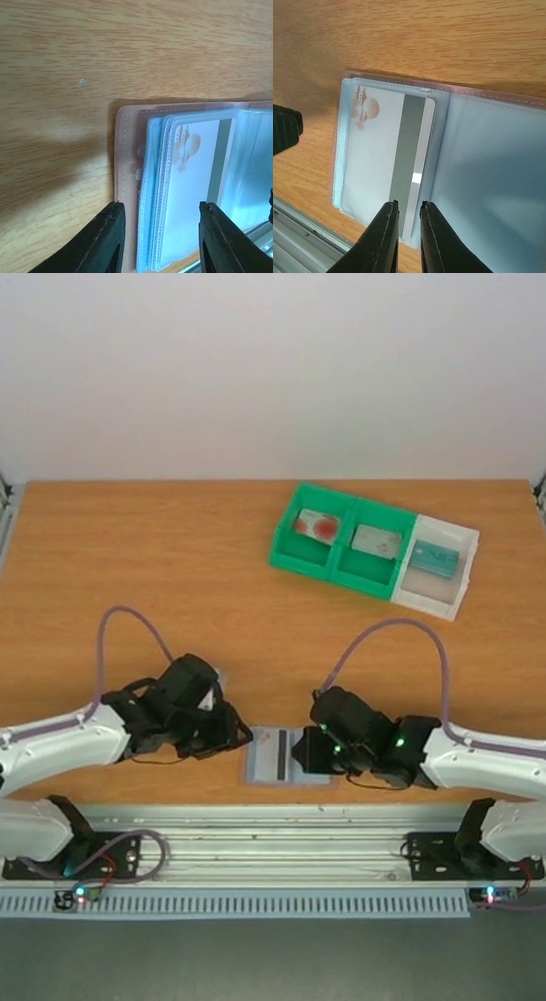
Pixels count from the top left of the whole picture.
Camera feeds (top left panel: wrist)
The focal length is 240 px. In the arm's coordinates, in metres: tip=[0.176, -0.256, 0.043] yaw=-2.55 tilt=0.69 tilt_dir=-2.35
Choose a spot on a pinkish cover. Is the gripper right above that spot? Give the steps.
Pinkish cover: pixel (126, 169)
Going straight down, the gripper lands at: (117, 178)
Error right in the picture: about 0.006 m
Error up in the picture: about 0.003 m
Picture right, in the arm's axes = (cos(yaw), sin(yaw)) = (cos(-2.55), sin(-2.55)) = (-0.830, -0.558)
Picture up, in the arm's axes = (-sin(yaw), cos(yaw)) = (0.558, -0.830)
Move = error right * picture right + error up * picture up = 0.006 * (-0.830, -0.558) + 0.003 * (0.558, -0.830) = (-0.003, -0.006) m
Goal = tip + move = (0.176, -0.256) + (-0.003, -0.006) = (0.173, -0.262) m
Length of the move = sqrt((-0.003)^2 + (-0.006)^2) = 0.007 m
Lined up (within 0.02 m)? 0.007 < 0.02, so yes
